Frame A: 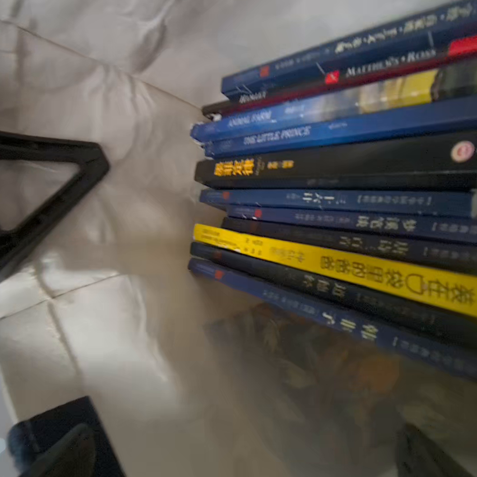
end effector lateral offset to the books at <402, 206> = right 6.4 cm
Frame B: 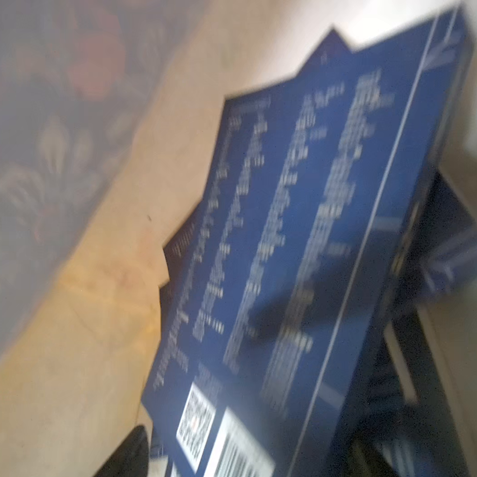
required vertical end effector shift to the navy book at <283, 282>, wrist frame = up 3.5 cm
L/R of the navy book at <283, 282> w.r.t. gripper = right
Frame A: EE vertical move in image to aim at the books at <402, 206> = up
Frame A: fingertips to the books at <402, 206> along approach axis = 6.1 cm
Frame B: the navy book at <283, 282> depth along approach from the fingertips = 3.2 cm
